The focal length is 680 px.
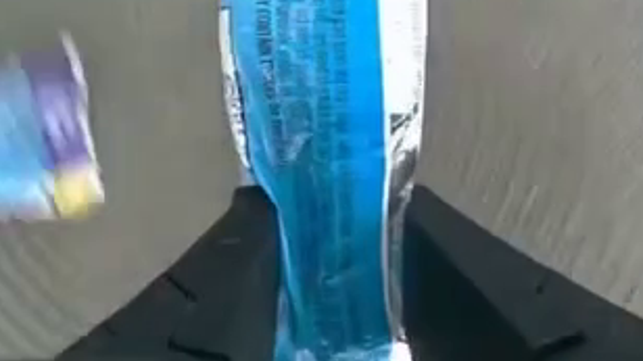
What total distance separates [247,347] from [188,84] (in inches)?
4.30

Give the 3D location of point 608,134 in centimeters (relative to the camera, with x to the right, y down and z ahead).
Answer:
(7.0, -1.1, 16.9)

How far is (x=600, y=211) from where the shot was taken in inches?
6.66

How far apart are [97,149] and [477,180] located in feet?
0.309

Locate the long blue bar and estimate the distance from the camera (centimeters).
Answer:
(320,49), 9.5 centimeters

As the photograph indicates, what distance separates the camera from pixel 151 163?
0.168 meters

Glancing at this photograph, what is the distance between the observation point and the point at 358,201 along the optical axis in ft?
0.322

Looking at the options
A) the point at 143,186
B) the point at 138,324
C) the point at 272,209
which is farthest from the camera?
the point at 143,186

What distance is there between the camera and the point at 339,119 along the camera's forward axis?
9.6 centimetres

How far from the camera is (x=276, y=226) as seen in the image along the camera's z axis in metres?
0.092

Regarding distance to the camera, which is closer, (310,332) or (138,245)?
(310,332)

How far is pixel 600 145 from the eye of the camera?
0.169m

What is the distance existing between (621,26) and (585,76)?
16 mm

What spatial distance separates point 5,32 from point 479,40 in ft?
0.395

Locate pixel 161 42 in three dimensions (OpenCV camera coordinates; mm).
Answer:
(-40, -35, 168)

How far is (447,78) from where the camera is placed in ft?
0.555

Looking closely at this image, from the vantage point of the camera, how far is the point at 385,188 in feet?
0.322
